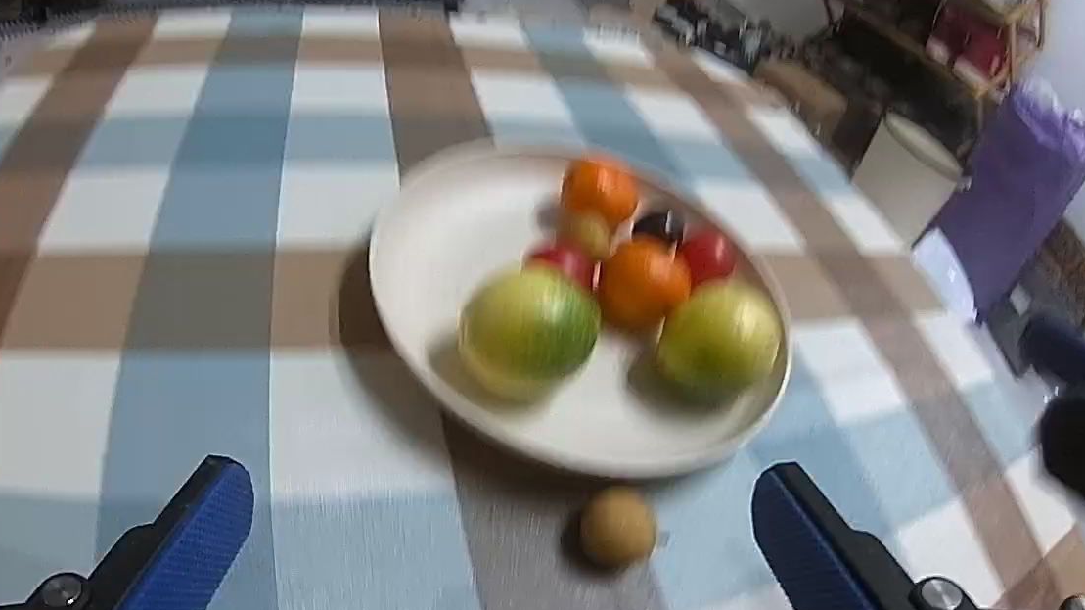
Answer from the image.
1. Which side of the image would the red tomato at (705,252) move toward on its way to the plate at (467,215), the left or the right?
Left.
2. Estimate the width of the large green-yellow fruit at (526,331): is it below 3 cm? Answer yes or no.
No.
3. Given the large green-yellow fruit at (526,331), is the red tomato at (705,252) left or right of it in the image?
Right.
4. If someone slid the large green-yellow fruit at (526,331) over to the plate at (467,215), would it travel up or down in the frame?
Up.
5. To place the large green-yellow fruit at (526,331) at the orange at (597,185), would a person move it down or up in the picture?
Up.
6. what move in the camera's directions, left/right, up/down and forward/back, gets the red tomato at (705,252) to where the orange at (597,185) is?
6.4 cm to the left, 4.1 cm up, 1.3 cm forward.
